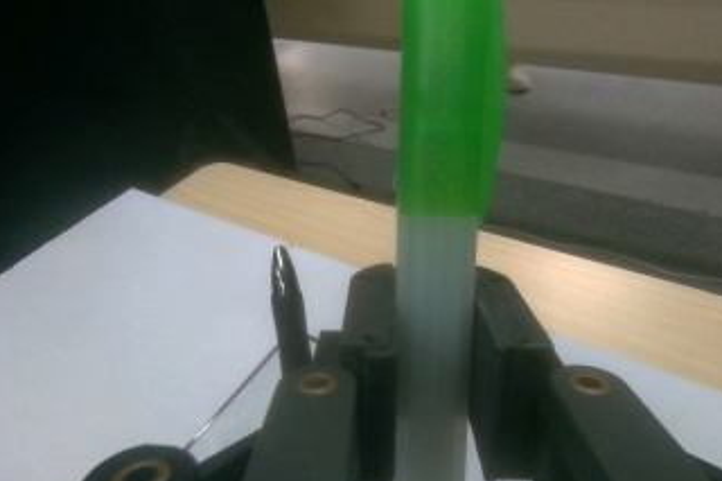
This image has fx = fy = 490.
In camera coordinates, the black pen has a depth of 16.8 cm.
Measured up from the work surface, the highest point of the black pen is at 13.3 cm.
